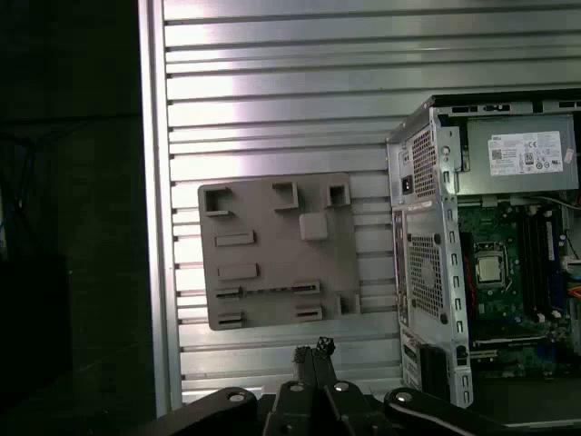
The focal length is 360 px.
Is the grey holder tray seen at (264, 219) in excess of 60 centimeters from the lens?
No.
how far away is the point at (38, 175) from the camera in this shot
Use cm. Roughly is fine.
Approx. 116 centimeters.
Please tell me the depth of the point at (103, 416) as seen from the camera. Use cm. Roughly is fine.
Approx. 112 centimeters.
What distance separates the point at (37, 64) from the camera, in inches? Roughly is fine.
Approx. 46 inches.
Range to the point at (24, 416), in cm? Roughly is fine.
Approx. 113 centimeters.
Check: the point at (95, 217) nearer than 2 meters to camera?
Yes.
